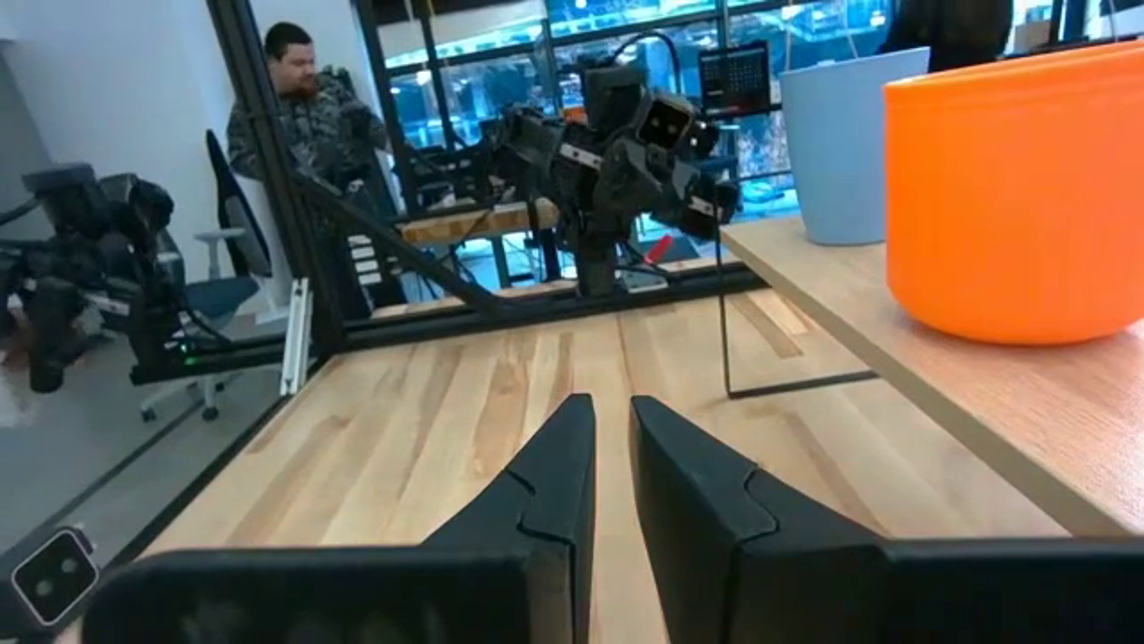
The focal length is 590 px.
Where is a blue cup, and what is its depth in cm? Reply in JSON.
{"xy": [832, 92], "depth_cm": 30.9}
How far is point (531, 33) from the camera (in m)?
4.310
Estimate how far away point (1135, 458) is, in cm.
14.0
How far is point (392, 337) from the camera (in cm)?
76.5
